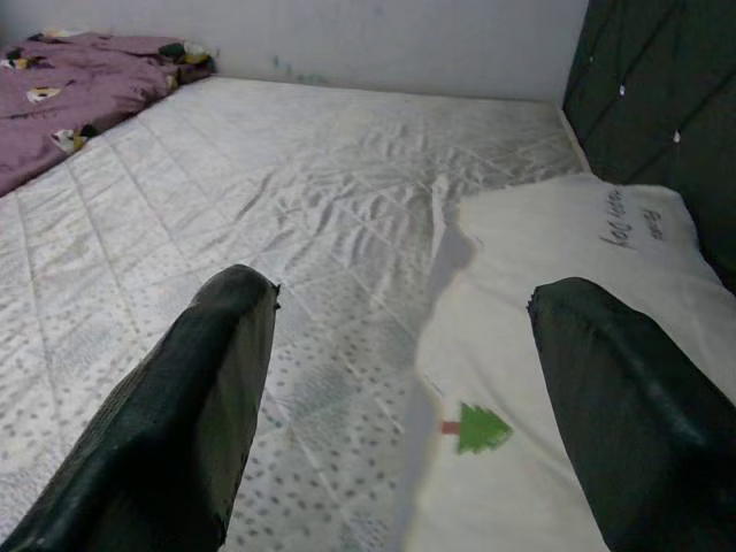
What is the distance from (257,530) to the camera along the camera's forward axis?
41.0cm

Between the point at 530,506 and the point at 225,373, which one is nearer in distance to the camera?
the point at 225,373

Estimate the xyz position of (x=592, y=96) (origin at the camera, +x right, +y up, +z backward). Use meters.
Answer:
(0.500, 0.392, -1.044)

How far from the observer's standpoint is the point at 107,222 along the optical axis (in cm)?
79.7

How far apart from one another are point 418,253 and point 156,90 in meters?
0.966

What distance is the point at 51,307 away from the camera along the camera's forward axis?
629mm

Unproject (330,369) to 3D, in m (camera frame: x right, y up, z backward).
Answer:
(-0.046, -0.118, -0.560)

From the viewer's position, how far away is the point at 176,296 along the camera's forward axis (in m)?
0.653

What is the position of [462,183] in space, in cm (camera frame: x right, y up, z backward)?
(18.9, 17.7, -94.5)

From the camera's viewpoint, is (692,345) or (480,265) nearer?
(692,345)

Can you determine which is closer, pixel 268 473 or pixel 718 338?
pixel 718 338

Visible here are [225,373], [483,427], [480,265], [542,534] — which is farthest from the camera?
[480,265]

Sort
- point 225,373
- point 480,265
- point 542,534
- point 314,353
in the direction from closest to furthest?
point 225,373
point 542,534
point 480,265
point 314,353

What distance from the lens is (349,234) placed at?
2.597ft

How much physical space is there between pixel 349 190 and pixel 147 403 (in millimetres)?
864

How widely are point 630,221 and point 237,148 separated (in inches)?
32.12

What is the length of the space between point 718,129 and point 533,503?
53.0cm

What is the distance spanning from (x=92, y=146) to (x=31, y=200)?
23.8cm

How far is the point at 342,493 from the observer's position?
1.447 feet

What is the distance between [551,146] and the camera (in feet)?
3.583

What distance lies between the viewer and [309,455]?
1.542 ft

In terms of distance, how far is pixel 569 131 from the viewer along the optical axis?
114.4 centimetres

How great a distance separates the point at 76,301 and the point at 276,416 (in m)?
0.348
